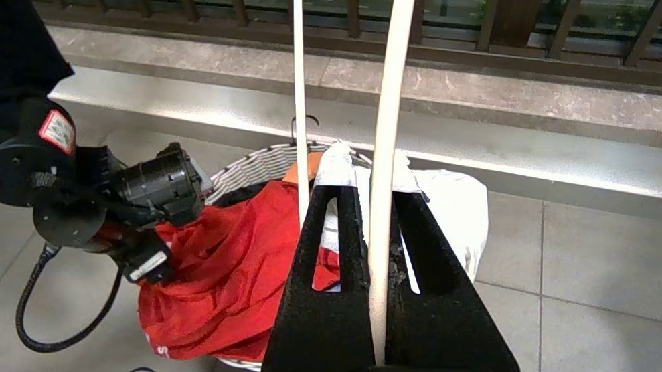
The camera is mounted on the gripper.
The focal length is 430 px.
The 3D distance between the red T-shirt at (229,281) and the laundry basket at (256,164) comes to 25.9 cm.
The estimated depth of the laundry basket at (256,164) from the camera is 72.9 cm.
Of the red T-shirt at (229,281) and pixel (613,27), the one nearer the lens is the red T-shirt at (229,281).
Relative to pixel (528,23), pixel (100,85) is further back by 37.5 cm.
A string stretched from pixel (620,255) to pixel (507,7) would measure 52.9 cm.
